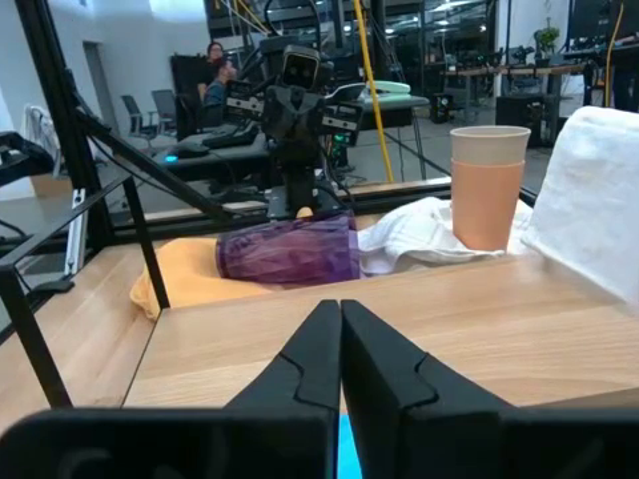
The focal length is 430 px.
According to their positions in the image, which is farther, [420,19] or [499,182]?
[420,19]

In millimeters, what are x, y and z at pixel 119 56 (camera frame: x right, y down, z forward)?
(-2392, -2180, 5050)

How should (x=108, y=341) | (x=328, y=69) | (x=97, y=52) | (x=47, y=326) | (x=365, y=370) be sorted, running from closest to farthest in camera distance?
(x=365, y=370) → (x=108, y=341) → (x=47, y=326) → (x=328, y=69) → (x=97, y=52)

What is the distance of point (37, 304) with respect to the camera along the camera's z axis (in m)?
0.569

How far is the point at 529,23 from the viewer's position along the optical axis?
510.9 cm

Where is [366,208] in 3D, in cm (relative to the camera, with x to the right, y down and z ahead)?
(8.3, -5.6, 78.1)

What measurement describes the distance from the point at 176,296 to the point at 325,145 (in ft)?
1.296

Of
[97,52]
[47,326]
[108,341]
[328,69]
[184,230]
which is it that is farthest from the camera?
[97,52]

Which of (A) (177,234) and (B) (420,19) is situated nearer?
(A) (177,234)

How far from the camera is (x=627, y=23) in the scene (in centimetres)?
449.9

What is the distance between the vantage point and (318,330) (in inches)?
3.41

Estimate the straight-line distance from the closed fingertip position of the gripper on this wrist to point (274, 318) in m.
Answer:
0.284

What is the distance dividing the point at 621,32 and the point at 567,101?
2.527 ft

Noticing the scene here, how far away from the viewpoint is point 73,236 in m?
0.696

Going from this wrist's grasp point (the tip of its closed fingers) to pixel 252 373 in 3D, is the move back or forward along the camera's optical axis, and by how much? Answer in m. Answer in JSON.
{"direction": "forward", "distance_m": 0.207}

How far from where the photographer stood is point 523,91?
17.523 ft

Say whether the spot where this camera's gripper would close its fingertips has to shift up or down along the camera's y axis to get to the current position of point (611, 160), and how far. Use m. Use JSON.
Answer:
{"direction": "up", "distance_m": 0.080}

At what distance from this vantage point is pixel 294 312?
1.292ft

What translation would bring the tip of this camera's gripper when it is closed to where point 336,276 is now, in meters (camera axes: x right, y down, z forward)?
(0.012, 0.023, 0.395)

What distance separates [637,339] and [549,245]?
4.36 inches

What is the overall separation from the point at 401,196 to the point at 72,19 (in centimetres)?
559.3

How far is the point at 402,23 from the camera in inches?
205.79

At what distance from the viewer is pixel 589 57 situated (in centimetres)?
467.2

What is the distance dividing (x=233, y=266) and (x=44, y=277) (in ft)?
1.130

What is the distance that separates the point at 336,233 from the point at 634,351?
0.303 meters

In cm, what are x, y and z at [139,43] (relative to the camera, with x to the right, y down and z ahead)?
(-212.1, -230.3, 498.4)

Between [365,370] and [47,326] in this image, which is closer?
[365,370]
